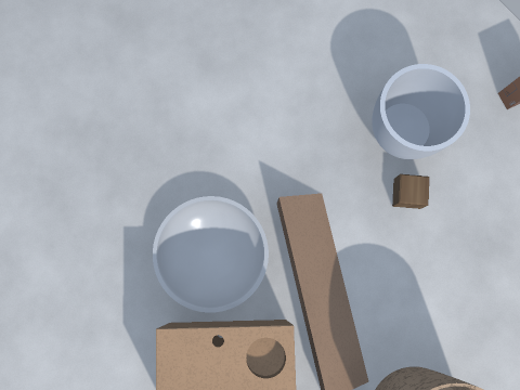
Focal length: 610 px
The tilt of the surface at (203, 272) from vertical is 88°.
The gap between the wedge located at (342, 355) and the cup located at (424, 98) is 61 mm.
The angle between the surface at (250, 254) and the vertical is 59°.
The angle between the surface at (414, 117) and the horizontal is 0°.
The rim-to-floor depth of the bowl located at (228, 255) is 22 mm.
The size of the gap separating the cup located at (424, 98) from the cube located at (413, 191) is 12 mm.
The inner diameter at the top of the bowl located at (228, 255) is 84 mm.
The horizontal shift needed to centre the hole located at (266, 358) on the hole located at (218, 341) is 34 mm.
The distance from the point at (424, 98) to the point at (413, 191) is 79 mm.
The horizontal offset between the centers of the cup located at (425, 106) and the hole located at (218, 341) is 226 mm.
